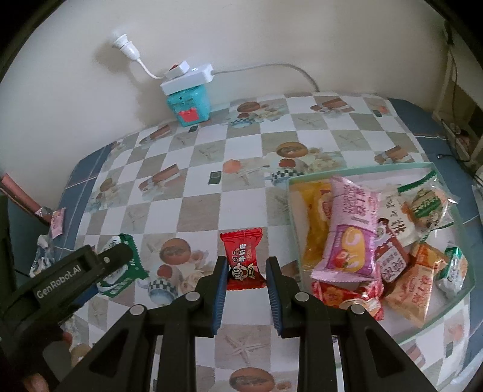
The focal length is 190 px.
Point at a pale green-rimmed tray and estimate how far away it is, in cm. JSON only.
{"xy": [393, 168], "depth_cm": 20.7}
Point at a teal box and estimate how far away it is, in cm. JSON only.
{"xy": [190, 104], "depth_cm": 32.6}
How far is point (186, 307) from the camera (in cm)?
6.7
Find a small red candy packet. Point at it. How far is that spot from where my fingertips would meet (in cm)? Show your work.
Where the fingertips would meet: at (246, 263), depth ≈ 12.9 cm
Small red candy packet: at (240, 244), depth ≈ 11.7 cm
Forward = object depth − fingertip depth = 11.7 − 12.9 = -1.2 cm
Right of the fingertips ≈ -0.4 cm
Down from the fingertips ≈ -1.6 cm
Total distance = √(forward² + right² + down²) = √((-1.2)² + (-0.4)² + (-1.6)²) = 2.0 cm
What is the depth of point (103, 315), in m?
0.21
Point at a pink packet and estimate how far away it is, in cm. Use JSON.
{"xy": [347, 259], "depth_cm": 13.3}
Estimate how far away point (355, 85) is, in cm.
32.7
